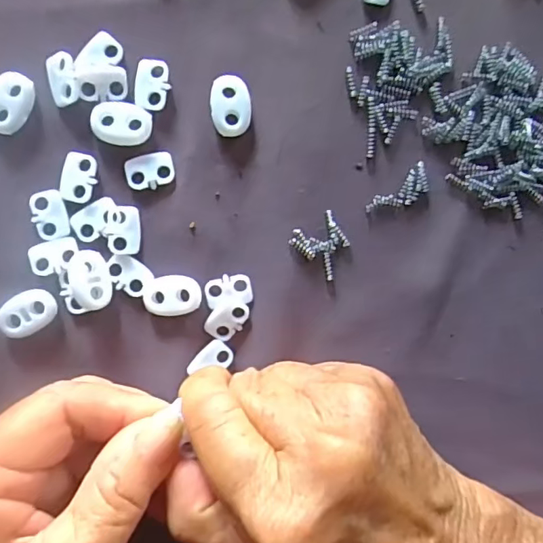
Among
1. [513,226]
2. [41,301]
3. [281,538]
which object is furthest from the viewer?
[513,226]

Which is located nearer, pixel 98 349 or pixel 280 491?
pixel 280 491

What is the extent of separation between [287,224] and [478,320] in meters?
0.091

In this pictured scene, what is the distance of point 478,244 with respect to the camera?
218 mm

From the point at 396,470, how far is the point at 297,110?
136mm

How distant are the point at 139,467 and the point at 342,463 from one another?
0.064m

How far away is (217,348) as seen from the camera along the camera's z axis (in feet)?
0.681

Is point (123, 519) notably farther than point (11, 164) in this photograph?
No

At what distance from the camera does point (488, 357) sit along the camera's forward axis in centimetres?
22.4

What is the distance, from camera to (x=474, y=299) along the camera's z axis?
0.724 ft

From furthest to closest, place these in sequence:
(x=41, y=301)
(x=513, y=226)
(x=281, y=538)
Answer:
(x=513, y=226), (x=41, y=301), (x=281, y=538)

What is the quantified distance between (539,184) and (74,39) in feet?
0.634

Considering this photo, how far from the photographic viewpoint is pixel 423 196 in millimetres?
215

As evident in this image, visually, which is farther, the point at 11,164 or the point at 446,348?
the point at 446,348

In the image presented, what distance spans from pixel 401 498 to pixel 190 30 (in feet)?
0.598

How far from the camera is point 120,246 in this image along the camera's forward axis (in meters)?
0.200

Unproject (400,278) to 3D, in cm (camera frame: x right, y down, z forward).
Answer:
(5.4, 0.3, 21.7)

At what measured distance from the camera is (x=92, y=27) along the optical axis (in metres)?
0.195

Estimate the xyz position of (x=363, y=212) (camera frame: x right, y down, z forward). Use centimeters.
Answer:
(3.8, -2.4, 21.3)

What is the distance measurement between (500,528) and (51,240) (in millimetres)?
193

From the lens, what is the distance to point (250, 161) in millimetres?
206

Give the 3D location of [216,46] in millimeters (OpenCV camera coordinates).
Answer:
(-21, -88, 202)

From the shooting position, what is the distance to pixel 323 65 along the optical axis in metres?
0.206
